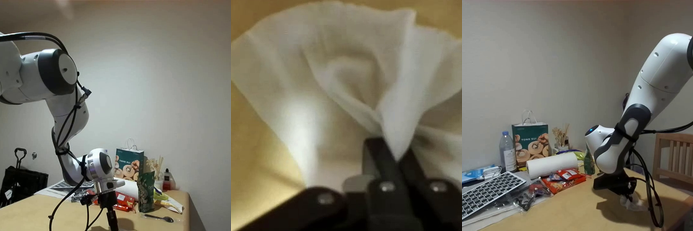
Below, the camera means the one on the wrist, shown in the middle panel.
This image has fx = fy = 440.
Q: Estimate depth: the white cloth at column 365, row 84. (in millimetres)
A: 157 mm
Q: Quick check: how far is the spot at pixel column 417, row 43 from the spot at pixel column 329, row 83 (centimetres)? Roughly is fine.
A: 3 cm
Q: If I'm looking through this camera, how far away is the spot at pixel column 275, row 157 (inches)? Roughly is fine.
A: 8 in
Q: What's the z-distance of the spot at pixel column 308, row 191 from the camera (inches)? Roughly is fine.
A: 5 in
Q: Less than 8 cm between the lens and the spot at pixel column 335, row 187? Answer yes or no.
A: no
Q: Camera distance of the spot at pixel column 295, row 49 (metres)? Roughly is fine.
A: 0.16 m
